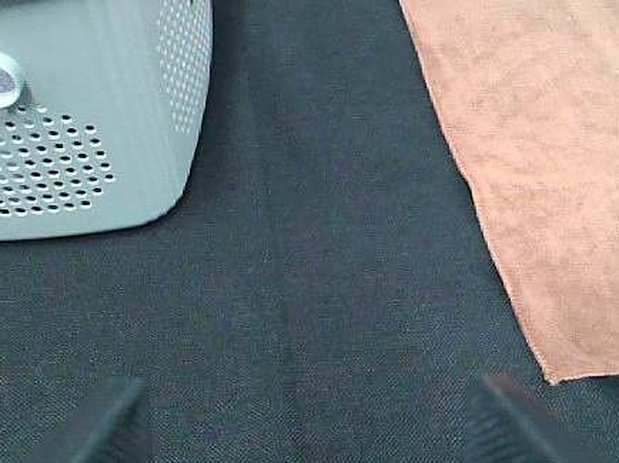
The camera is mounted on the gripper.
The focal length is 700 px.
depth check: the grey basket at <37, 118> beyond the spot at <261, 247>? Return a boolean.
False

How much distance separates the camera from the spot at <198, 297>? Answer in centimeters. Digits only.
42.4

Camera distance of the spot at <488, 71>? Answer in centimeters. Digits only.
55.7

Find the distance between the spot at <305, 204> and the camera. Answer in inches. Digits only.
18.5

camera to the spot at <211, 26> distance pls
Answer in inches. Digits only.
23.8

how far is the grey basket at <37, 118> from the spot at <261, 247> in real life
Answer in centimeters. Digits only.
15.2

